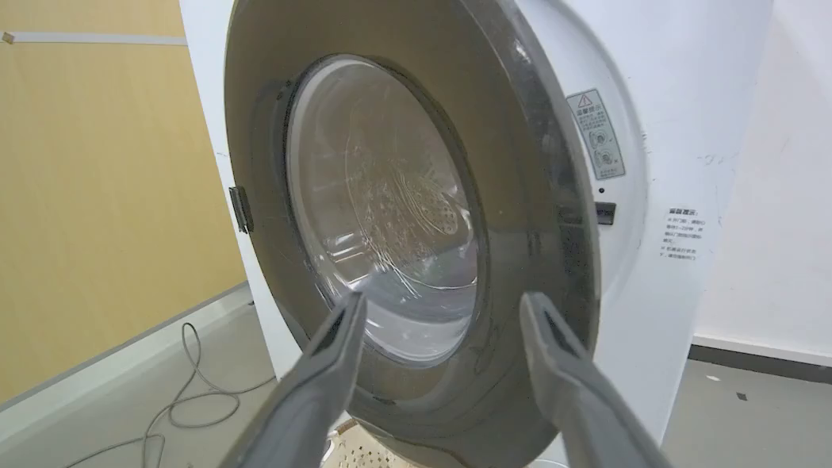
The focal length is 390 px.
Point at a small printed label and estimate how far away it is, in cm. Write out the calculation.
Position in the image: (584, 101)
Edges: (582, 92), (613, 177)
Size in pixels = sqrt((613 - 582)^2 + (177 - 92)^2) = 90 px
Physical size: about 8.1 cm
Depth = focal length * physical size / size in pixels = 390 * 8.1 / 90 = 35.1 cm
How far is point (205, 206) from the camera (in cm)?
110.6
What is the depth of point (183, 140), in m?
1.020
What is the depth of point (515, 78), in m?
0.186
